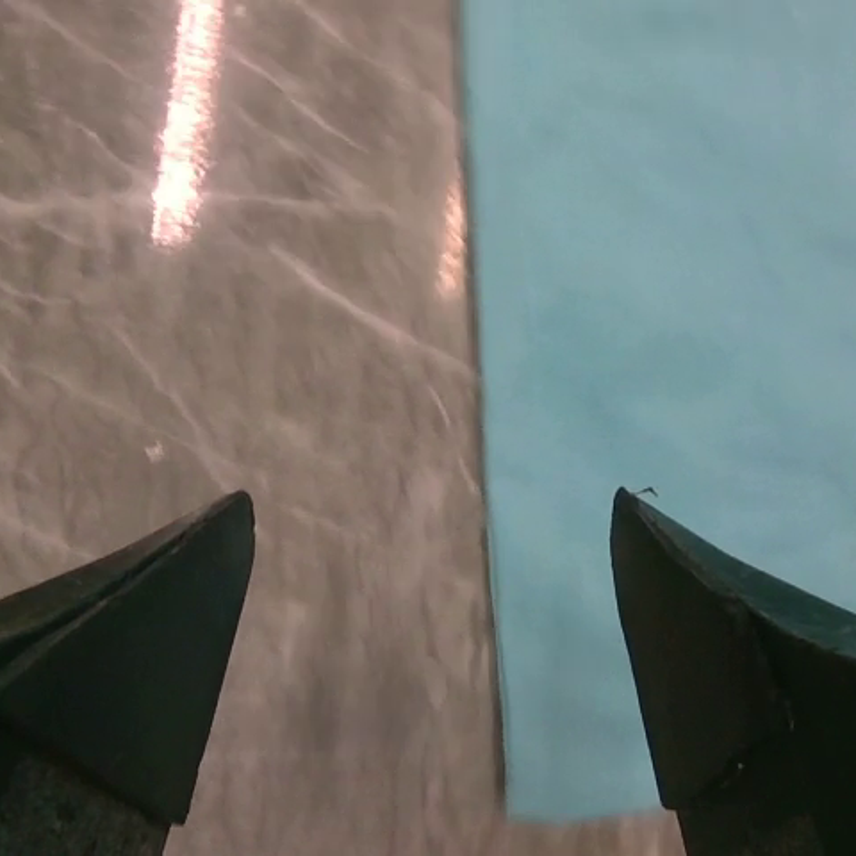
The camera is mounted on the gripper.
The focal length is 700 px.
The plain teal soft-cloth short-sleeved t-shirt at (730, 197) is on the left or the right of the end effector?
A. right B. left
A
How far away along the pointing direction is the plain teal soft-cloth short-sleeved t-shirt from the gripper fingertips?
A. 20.0 inches B. 11.5 inches C. 6.6 inches D. 34.6 inches
C
